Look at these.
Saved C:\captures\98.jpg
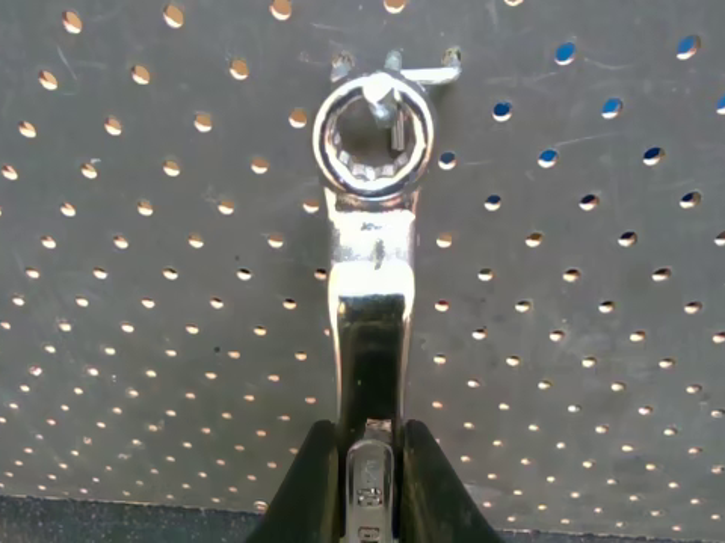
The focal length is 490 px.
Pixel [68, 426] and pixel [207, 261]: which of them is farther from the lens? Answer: pixel [68, 426]
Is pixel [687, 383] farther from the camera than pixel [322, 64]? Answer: yes
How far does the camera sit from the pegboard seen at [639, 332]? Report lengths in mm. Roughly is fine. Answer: about 163 millimetres
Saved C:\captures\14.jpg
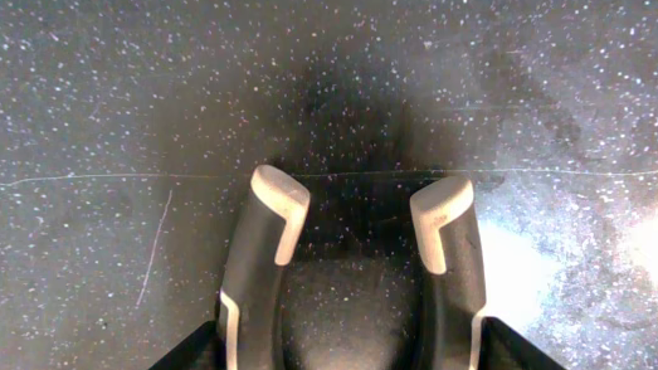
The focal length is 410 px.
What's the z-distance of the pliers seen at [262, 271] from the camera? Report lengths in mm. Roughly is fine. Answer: about 84 millimetres
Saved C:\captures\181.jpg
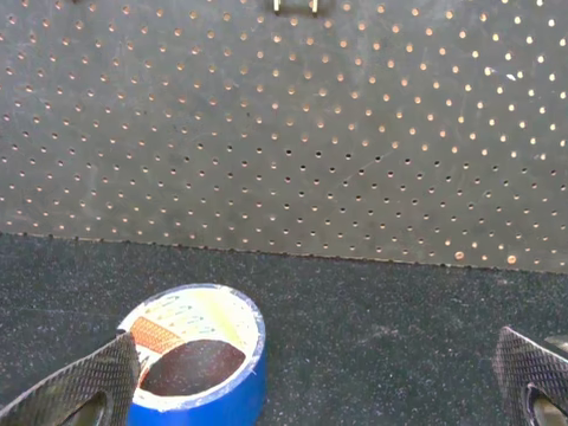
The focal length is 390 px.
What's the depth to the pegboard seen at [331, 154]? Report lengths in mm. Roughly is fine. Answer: about 333 millimetres
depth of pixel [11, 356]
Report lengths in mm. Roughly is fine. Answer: about 281 millimetres
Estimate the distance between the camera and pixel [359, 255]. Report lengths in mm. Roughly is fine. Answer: about 373 millimetres
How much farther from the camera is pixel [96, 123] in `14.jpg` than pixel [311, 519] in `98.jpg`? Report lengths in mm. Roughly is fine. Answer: 21 millimetres
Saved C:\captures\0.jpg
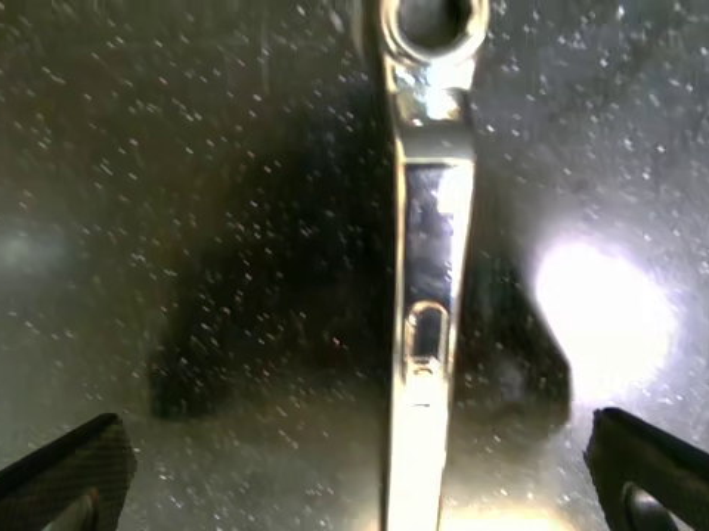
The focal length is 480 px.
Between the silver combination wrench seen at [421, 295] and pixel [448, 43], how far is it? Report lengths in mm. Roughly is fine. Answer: about 48 millimetres
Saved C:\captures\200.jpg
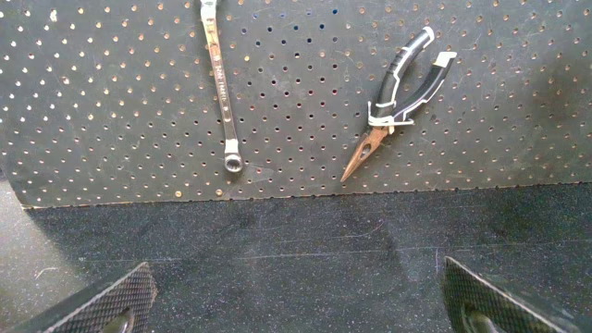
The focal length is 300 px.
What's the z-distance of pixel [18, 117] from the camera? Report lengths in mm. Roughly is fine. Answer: about 335 millimetres
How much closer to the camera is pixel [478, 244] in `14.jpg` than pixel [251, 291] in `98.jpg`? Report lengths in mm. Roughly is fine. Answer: 80 millimetres
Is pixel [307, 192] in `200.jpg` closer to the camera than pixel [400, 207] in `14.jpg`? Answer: no
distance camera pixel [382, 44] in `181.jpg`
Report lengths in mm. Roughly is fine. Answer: about 291 millimetres
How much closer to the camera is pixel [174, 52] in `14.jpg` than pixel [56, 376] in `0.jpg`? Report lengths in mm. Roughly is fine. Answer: 21 millimetres
